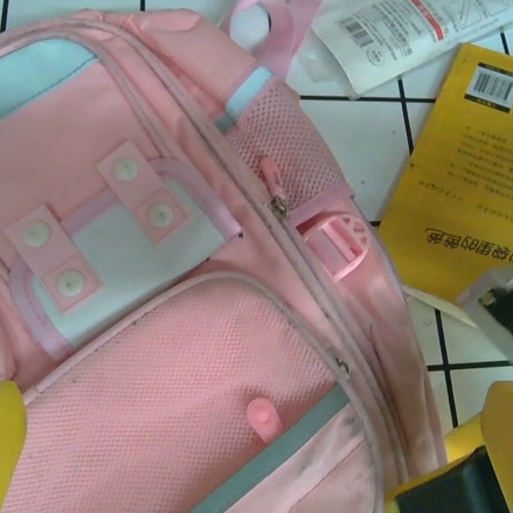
[request] If the gripper was sweeping rightward in the camera view to line up with the long white packet at [435, 5] and stopped now, which describes its error, overshot or stopped short?
[reply] stopped short
[request] Which way should the long white packet at [435, 5] slide to get closer to the centre of the photo, left or right?
[reply] left
